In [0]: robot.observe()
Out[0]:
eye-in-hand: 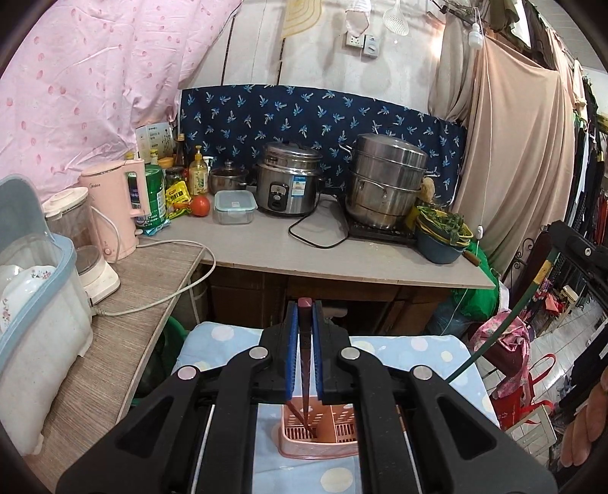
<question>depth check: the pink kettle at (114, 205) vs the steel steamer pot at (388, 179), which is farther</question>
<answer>The steel steamer pot.</answer>
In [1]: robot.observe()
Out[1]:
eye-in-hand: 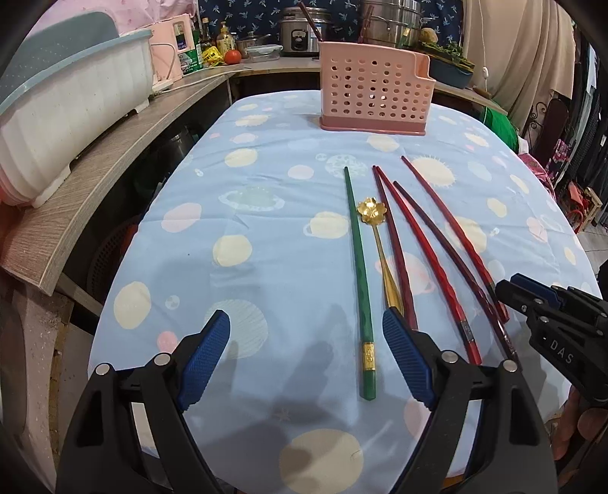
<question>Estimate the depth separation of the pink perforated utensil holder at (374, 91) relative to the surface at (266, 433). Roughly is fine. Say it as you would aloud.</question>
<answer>Seventeen centimetres.</answer>
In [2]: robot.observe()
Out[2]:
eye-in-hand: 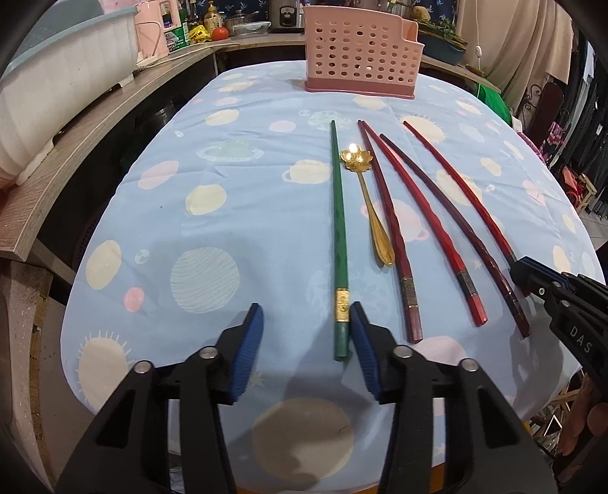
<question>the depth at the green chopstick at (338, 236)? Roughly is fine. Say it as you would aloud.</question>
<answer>Fifteen centimetres.</answer>
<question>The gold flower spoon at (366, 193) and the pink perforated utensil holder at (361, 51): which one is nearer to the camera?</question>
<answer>The gold flower spoon.</answer>
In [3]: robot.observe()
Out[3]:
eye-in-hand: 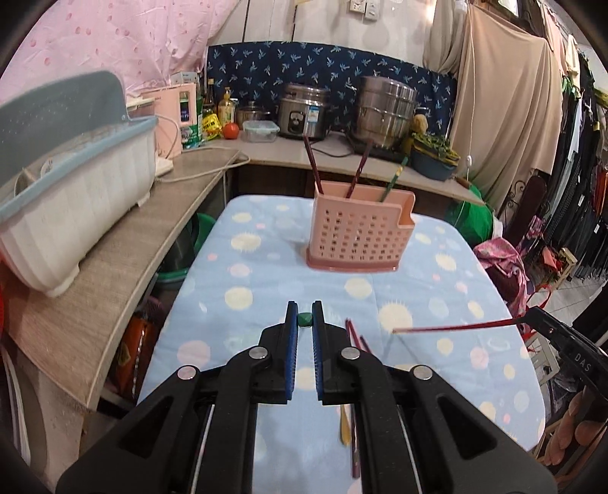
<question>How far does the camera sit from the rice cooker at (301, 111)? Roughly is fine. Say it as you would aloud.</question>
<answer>Eighty-nine centimetres.</answer>
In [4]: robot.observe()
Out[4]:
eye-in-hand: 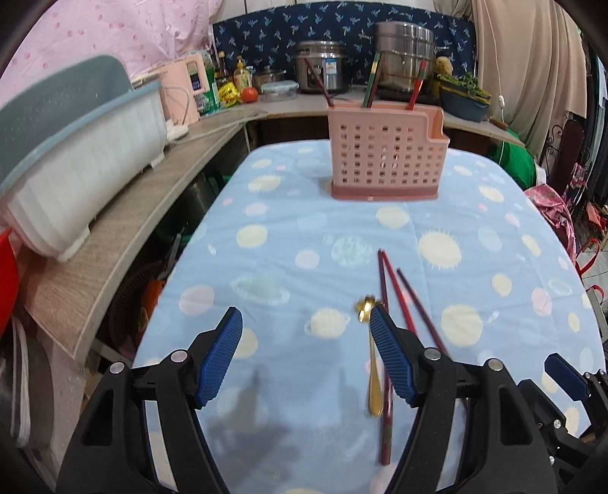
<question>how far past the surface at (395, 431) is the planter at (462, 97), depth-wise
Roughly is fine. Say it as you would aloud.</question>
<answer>Forty-five centimetres.</answer>
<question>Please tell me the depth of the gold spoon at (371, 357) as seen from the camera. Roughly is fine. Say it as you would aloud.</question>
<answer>Nineteen centimetres.</answer>
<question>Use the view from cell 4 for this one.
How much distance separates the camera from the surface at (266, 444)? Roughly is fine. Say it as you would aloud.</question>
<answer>Fourteen centimetres.</answer>
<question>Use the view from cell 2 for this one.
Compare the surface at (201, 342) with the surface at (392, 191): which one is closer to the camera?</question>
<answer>The surface at (201, 342).</answer>
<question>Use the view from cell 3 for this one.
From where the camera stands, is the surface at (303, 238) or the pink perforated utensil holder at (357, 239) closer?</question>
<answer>The pink perforated utensil holder at (357, 239).</answer>
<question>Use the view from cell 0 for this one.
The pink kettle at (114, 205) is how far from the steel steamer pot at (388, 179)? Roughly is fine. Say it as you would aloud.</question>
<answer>Eighty centimetres.</answer>
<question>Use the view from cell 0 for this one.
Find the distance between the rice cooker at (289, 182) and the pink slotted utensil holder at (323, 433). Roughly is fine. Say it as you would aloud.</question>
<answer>Seventy-four centimetres.</answer>
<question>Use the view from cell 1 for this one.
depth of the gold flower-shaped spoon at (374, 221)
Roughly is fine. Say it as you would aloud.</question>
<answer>Twenty-one centimetres.</answer>
